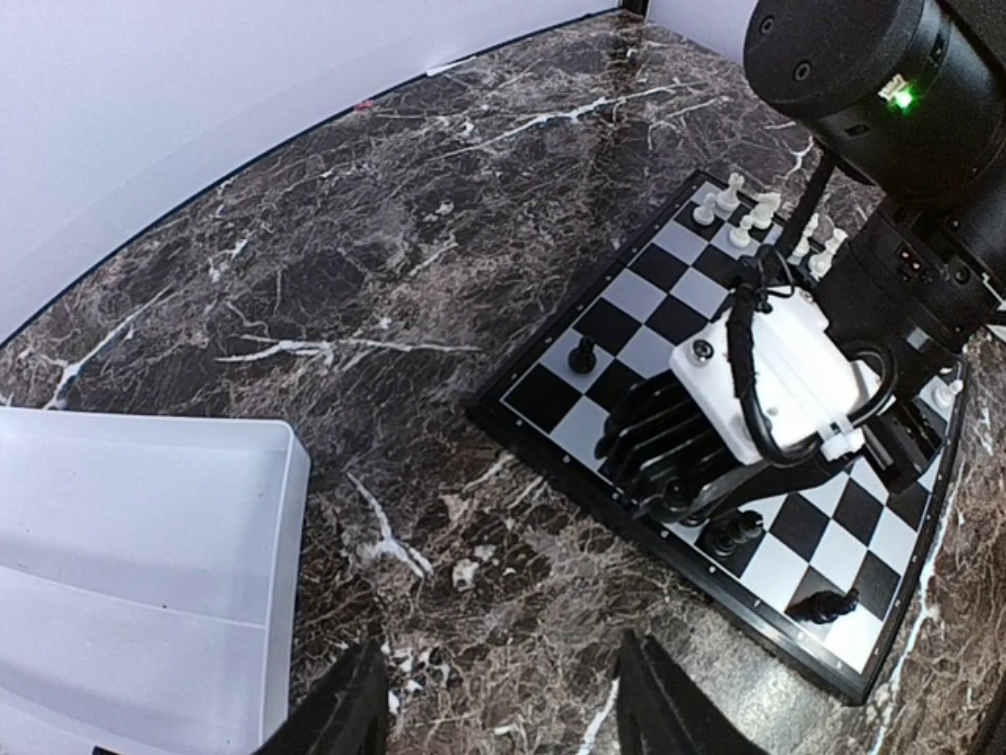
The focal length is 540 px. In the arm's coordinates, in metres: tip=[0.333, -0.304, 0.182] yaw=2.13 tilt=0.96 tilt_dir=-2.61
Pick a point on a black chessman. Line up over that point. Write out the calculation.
Black chessman: pixel (822, 606)
Spot straight below the gripper: (486, 669)
Offset right in the image ≈ 0.171 m
Offset up in the image ≈ 0.013 m
Image right, in the arm's axes = (cos(yaw), sin(yaw)) = (cos(2.13), sin(2.13)) = (-0.531, 0.848)
Image up, in the arm's axes = (-sin(yaw), cos(yaw)) = (-0.848, -0.531)
Move = offset right · image right + offset up · image up = 0.171 · (-0.531, 0.848) + 0.013 · (-0.848, -0.531) = (-0.102, 0.138) m
Goal = tip + move = (0.333, -0.304) + (-0.102, 0.138) = (0.231, -0.166) m
Length of the move = √((-0.102)² + 0.138²) = 0.172 m
Lined up to begin with (within 0.02 m)? 0.172 ≥ 0.02, so no
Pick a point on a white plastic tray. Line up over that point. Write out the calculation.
White plastic tray: pixel (151, 527)
Spot straight below the gripper: (486, 669)
Offset right in the image ≈ -0.194 m
Offset up in the image ≈ 0.062 m
Image right, in the arm's axes = (cos(yaw), sin(yaw)) = (cos(2.13), sin(2.13)) = (-0.531, 0.848)
Image up, in the arm's axes = (-sin(yaw), cos(yaw)) = (-0.848, -0.531)
Move = offset right · image right + offset up · image up = -0.194 · (-0.531, 0.848) + 0.062 · (-0.848, -0.531) = (0.050, -0.197) m
Goal = tip + move = (0.333, -0.304) + (0.050, -0.197) = (0.383, -0.501) m
Length of the move = √(0.050² + (-0.197)²) = 0.203 m
Lined up to begin with (within 0.02 m)? 0.203 ≥ 0.02, so no
